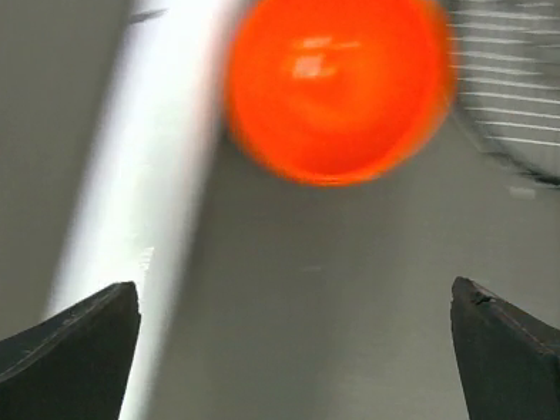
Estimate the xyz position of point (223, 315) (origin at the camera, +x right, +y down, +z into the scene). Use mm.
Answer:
(-36, 66, 349)

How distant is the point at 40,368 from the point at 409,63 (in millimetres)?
254

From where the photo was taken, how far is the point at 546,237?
35.0cm

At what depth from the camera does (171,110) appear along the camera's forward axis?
329 millimetres

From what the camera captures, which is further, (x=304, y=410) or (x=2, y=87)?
(x=2, y=87)

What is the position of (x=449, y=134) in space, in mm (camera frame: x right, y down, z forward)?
(111, -49, 362)

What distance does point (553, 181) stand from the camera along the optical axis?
0.350 metres

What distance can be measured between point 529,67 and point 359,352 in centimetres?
21.5

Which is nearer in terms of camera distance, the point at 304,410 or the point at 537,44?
the point at 304,410

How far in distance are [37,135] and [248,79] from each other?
164 mm

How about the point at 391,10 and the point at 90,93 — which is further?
the point at 90,93

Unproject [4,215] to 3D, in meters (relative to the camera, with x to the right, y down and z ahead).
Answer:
(-0.180, 0.004, 0.365)

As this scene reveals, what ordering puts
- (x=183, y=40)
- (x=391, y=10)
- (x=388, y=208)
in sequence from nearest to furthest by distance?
(x=391, y=10)
(x=183, y=40)
(x=388, y=208)

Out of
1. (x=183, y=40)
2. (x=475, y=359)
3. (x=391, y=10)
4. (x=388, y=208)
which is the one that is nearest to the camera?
(x=475, y=359)

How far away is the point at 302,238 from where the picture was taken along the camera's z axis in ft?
1.165

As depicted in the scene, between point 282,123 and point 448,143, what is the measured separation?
4.84 inches

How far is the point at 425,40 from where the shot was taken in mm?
290

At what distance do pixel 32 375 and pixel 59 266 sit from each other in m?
0.287

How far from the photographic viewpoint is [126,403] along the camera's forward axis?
33.7cm

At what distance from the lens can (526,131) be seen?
0.356m

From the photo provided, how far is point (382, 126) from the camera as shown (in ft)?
0.986

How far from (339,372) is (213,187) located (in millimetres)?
142

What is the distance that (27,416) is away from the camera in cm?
8.9
